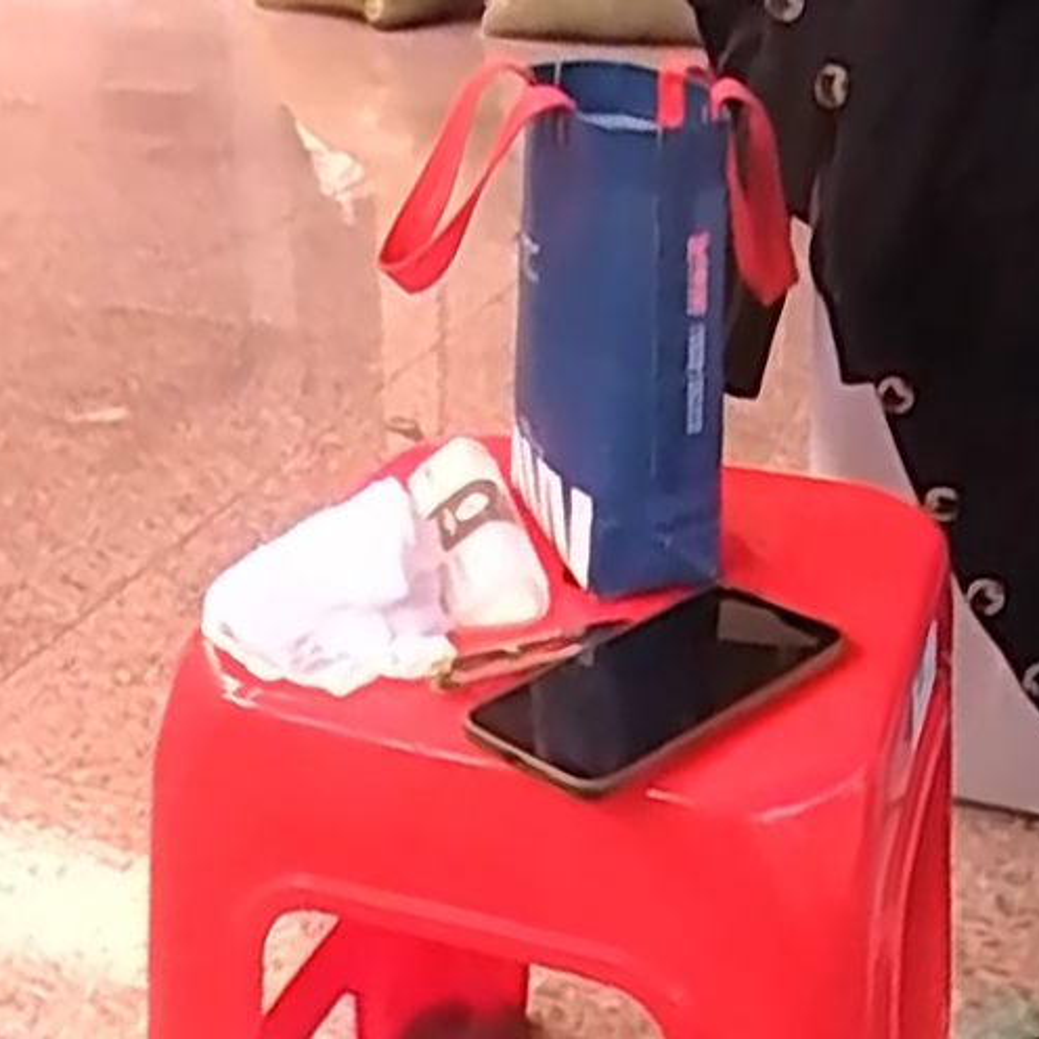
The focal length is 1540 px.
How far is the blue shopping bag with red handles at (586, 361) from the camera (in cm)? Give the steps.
Edges: (603, 57), (603, 600)
Actual size: about 25.2 cm
Size in pixels = 600 - 57 = 543 px
Depth = focal length * actual size / size in pixels = 1540 * 25.2 / 543 = 71.5 cm
